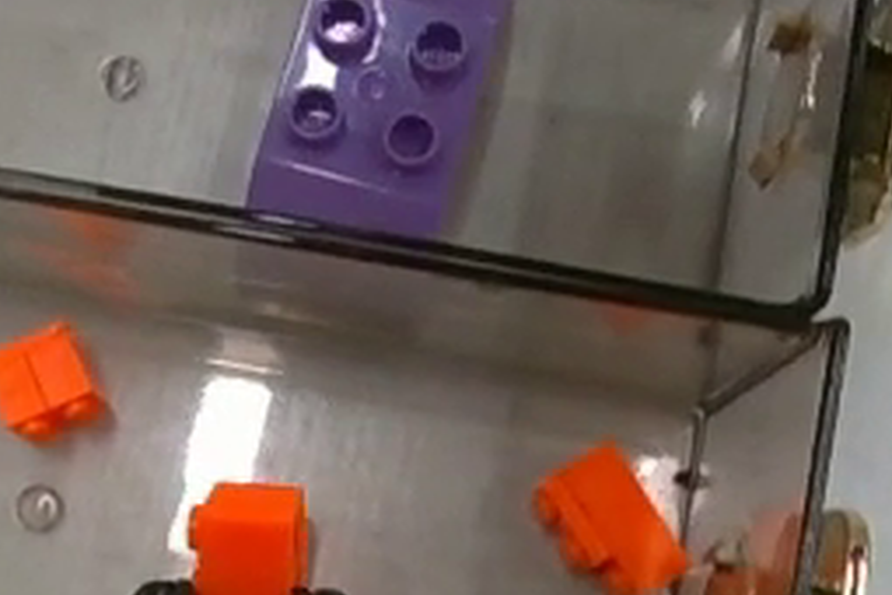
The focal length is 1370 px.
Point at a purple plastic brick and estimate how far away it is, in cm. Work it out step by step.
Position in the image: (376, 106)
Edge pixels: (287, 63), (477, 121)
Apparent size = sqrt((477 - 287)^2 + (121 - 63)^2) = 199 px
Real size ≈ 3.2 cm
Distance from the camera = focal length * real size / apparent size = 1370 * 3.2 / 199 = 22.0 cm
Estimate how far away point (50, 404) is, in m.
0.221
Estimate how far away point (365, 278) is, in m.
0.191
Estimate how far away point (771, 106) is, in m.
0.214
